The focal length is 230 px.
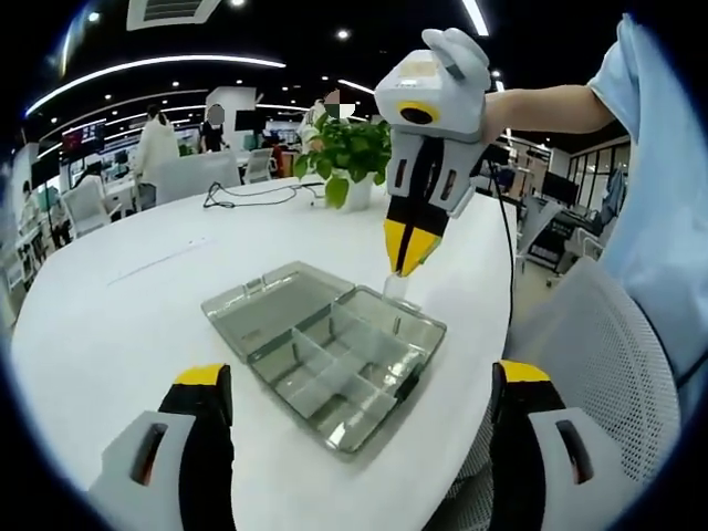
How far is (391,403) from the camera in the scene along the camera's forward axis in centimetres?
14.5

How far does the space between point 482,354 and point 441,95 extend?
0.28 m

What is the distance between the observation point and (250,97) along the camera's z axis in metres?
4.02

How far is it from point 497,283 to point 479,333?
17.2 cm

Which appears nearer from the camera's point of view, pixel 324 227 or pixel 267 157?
pixel 324 227

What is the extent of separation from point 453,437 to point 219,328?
0.26 metres

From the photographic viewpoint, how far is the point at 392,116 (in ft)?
0.49

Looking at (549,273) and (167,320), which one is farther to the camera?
(549,273)

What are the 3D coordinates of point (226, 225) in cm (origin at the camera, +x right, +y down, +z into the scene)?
(-35.4, -10.6, 54.3)

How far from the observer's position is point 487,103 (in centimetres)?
15.0

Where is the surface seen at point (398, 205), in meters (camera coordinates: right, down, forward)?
(0.034, -0.052, 0.195)

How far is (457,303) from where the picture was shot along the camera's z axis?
0.34 meters

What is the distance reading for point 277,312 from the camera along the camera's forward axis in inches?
9.93

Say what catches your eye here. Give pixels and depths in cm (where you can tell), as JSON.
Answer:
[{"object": "leafy green plant", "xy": [344, 149], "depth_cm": 60.6}, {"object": "pale mesh chair", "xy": [604, 355]}]

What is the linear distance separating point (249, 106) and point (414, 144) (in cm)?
594.4

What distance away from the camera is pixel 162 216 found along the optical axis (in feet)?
1.98

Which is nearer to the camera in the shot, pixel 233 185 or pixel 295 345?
pixel 295 345

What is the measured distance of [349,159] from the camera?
60.9cm
